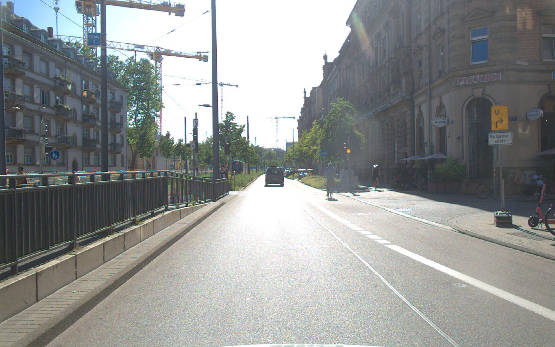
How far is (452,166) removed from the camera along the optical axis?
83.0 ft

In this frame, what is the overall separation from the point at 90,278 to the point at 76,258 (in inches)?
13.7

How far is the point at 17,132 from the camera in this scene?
45019 millimetres

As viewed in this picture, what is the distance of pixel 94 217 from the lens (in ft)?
22.3

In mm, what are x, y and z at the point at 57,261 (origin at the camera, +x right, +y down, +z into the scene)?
(-2645, 1023, 5489)

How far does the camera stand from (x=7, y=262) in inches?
179

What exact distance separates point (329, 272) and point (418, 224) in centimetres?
703

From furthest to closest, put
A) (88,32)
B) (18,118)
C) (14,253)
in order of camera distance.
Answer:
(18,118)
(88,32)
(14,253)

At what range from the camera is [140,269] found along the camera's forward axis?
687 centimetres

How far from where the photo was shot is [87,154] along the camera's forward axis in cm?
6434

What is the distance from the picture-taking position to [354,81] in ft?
192

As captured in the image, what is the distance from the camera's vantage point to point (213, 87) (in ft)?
79.5

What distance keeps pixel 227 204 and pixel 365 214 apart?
6462 millimetres

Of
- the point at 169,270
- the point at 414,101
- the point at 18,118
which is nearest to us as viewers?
the point at 169,270

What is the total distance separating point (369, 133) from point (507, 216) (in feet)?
114

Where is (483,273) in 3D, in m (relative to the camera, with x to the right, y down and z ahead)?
(3.04, 1.47, 7.03)

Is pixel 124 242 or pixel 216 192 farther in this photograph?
pixel 216 192

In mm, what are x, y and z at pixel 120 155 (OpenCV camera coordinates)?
(-26929, -2469, 77853)

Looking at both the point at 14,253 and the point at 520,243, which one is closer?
the point at 14,253

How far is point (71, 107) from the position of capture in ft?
194

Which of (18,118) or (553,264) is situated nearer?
(553,264)

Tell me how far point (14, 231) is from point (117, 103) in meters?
74.3

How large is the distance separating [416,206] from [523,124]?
10547 millimetres
